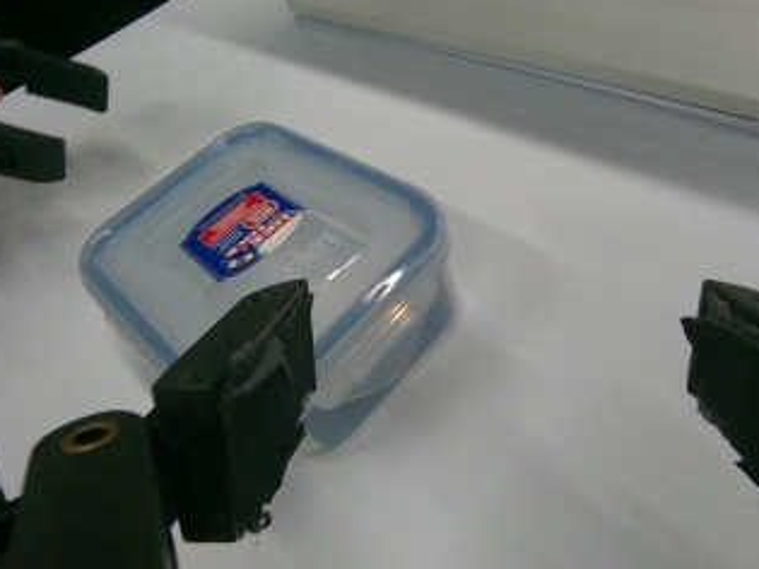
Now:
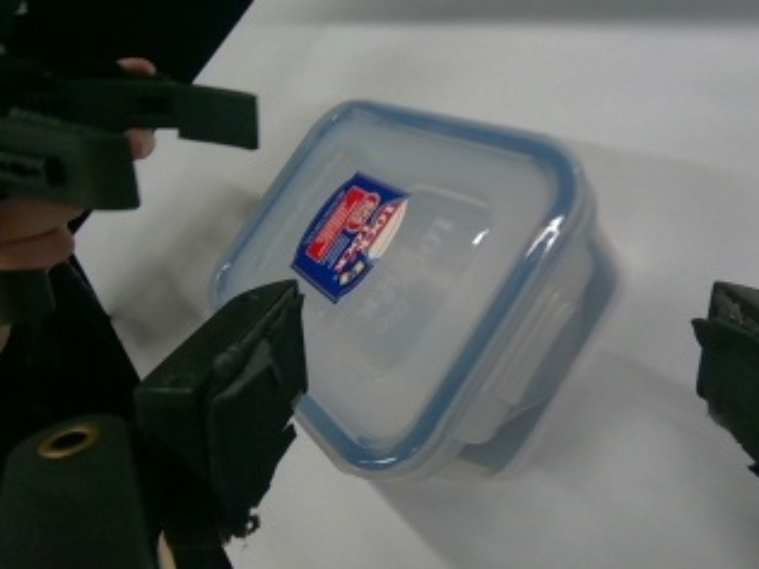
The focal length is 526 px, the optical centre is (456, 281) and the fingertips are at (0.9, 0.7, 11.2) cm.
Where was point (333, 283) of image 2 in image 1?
[221, 266]
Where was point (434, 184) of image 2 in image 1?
[327, 206]
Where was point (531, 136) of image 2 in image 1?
[411, 187]
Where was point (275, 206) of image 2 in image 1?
[172, 191]
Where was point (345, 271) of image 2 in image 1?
[235, 258]
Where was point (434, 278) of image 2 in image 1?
[313, 278]
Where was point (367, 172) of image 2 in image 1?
[270, 183]
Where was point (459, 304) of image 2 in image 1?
[328, 301]
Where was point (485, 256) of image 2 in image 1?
[357, 269]
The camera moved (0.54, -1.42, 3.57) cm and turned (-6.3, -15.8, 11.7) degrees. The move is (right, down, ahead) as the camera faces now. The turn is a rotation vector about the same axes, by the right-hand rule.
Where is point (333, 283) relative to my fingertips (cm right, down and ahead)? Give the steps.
In image 1: (221, 266)
Lens distortion: small
Without the rotation = (221, 266) rotated by (6.3, 15.8, -11.7) degrees = (374, 242)
Disparity in x = 374 - 333 = 41 px
Pixels from centre = 374 - 456 = -82 px
Depth = (focal length × move right - pixels from centre × move ahead) / disparity = (526 × 0.54 - (-82) × 3.57) / 41 = (284.04 - (-292.74)) / 41 = 576.78 / 41 = 14.1 cm
Right of the camera = (x - centre x) × depth / focal length = (333 - 456) × 14.1 / 526 = -3.3 cm
Down from the camera = (y - centre y) × depth / focal length = (283 - 281) × 14.1 / 526 = 0.1 cm
Offset = (right, down, depth) - fingertips = (-3.3, 0.1, 14.1) - (0.9, 0.7, 11.2) = (-4.2, -0.6, 2.9) cm
Between the fingers? no
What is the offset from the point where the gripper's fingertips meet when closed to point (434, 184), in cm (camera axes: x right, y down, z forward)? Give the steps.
In image 1: (327, 206)
Lens distortion: small
Without the rotation = (327, 206) rotated by (6.3, 15.8, -11.7) degrees = (455, 162)
Disparity in y = 162 - 184 = -22 px
Pixels from centre = 162 - 281 = -119 px
Depth = (focal length × move down - pixels from centre × move ahead) / disparity = (526 × (-1.42) - (-119) × 3.57) / (-22) = (-746.92 - (-424.83)) / (-22) = -322.09 / (-22) = 14.6 cm
Right of the camera = (x - centre x) × depth / focal length = (434 - 456) × 14.6 / 526 = -0.6 cm
Down from the camera = (y - centre y) × depth / focal length = (184 - 281) × 14.6 / 526 = -2.7 cm
Offset = (right, down, depth) - fingertips = (-0.6, -2.7, 14.6) - (0.9, 0.7, 11.2) = (-1.5, -3.4, 3.4) cm
Between the fingers? no
